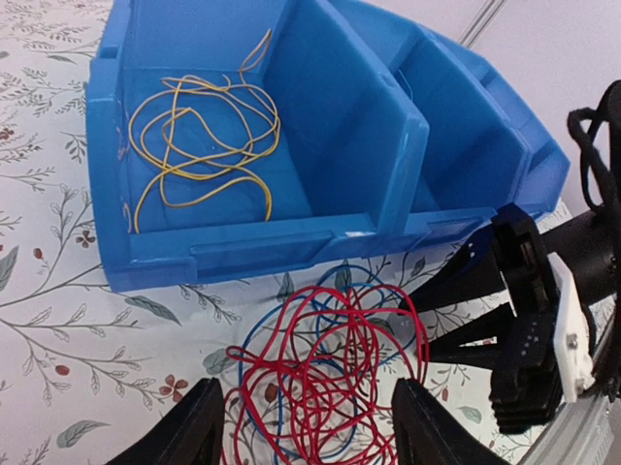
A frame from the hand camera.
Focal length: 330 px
fingertip-to-blue bin at pixel 342,174 distance (m) ... 0.14
